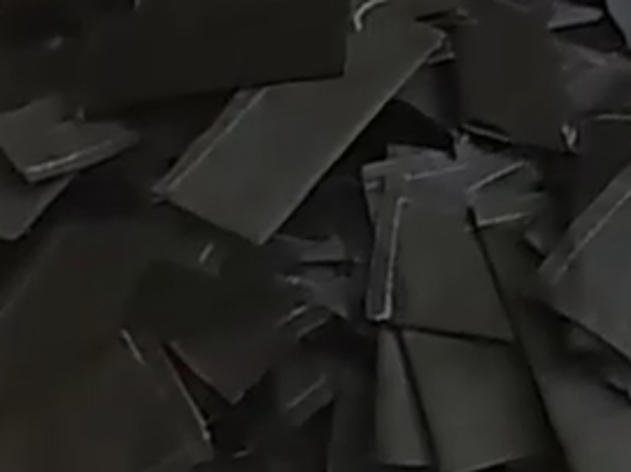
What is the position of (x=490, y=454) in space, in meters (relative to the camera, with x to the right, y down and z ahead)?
(0.062, 0.078, 0.464)

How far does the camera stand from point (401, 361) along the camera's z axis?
1.547 feet

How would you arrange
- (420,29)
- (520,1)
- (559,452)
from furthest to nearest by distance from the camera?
(520,1) > (420,29) > (559,452)

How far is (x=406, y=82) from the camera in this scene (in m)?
0.498

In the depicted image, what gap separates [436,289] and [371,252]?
0.027 meters

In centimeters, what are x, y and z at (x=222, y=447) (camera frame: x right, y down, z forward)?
(-3.4, 7.9, 49.1)

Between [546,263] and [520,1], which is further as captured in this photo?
[520,1]

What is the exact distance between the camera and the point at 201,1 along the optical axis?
55.0 centimetres

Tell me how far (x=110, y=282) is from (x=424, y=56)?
14.6cm

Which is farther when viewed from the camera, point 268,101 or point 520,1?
point 520,1

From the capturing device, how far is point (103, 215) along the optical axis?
1.661ft

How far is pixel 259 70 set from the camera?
52.0 centimetres

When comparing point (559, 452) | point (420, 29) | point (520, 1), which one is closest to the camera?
point (559, 452)

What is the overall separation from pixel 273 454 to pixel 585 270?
133 millimetres

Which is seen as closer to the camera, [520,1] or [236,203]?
[236,203]

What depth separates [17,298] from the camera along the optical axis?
1.696ft

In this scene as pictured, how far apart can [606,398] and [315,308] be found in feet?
0.356

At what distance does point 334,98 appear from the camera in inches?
19.65

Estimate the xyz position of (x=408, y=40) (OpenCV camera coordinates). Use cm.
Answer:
(3.6, -7.6, 50.8)

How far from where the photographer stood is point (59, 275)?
0.511 metres

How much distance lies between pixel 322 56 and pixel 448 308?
114mm

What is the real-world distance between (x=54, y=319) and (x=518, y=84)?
0.668 ft

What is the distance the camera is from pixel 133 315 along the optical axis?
0.490 meters
